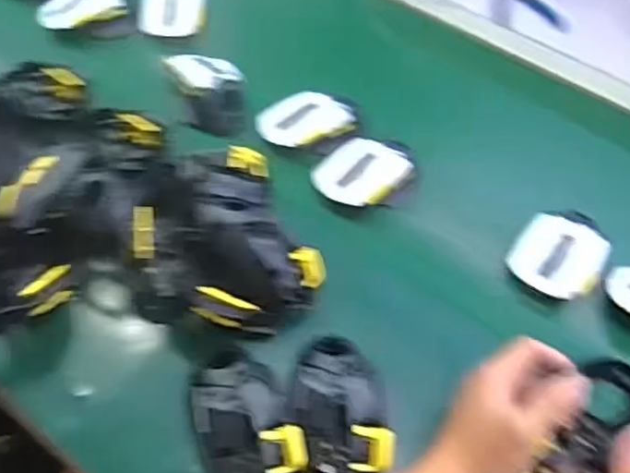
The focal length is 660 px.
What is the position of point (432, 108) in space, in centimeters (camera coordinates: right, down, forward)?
(18.7, -20.8, 110.9)

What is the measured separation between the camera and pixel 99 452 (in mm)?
442

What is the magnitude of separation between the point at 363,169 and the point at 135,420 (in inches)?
12.54

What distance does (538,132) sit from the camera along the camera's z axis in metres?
1.011

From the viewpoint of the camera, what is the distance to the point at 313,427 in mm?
470

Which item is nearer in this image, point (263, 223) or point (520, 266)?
point (263, 223)

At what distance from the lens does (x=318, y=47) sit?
1161 mm

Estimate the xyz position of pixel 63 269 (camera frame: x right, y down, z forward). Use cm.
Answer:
(-20.2, 2.6, 50.7)

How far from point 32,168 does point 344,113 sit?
0.314 m

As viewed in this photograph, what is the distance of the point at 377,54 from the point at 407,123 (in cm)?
12.6

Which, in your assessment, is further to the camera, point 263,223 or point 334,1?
point 334,1

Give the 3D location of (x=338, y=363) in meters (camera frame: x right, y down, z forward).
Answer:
(0.017, 0.095, 0.501)

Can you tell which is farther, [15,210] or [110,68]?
[110,68]

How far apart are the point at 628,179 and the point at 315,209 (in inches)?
19.58

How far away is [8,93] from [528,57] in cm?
62.6

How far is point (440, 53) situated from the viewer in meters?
1.073

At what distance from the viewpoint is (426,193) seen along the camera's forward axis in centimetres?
116.9

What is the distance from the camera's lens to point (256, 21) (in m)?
1.175

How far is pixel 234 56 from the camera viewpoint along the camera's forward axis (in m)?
1.205

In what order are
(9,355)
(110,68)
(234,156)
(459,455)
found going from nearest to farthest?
(459,455) < (9,355) < (234,156) < (110,68)

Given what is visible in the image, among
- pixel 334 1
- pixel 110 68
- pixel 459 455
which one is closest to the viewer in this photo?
pixel 459 455

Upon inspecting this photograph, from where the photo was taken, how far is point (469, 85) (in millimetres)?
1059

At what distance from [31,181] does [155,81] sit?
0.273 m
